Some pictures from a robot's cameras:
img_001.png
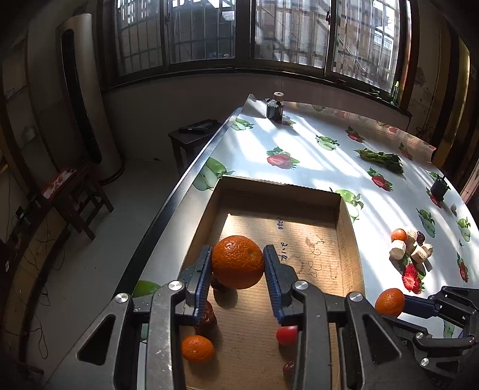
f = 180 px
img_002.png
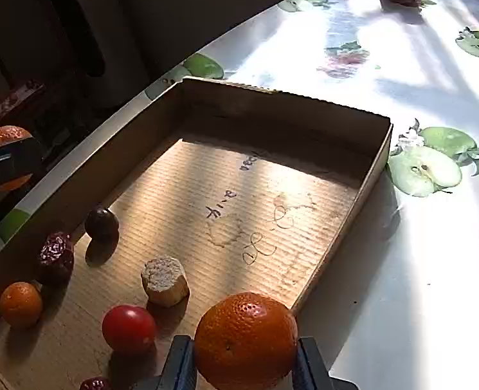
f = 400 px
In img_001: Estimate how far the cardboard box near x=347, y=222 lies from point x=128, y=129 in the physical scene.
191.7 cm
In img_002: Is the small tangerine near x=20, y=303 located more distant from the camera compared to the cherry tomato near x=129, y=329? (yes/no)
Yes
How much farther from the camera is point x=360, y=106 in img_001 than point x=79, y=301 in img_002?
71.3 cm
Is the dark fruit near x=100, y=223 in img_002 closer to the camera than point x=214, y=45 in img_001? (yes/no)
Yes
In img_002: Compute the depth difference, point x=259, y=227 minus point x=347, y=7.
-26.6 cm
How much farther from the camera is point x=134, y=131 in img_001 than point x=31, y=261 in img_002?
122.1 cm
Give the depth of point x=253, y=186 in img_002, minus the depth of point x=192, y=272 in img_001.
19.9 cm
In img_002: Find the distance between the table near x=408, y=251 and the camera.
22.9 cm
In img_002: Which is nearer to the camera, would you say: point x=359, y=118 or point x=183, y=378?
Point x=183, y=378
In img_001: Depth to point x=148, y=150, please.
165.2 cm
